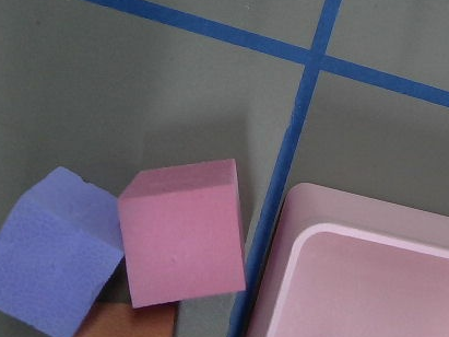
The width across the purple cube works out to 5.8 cm.
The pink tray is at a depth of 34.1 cm.
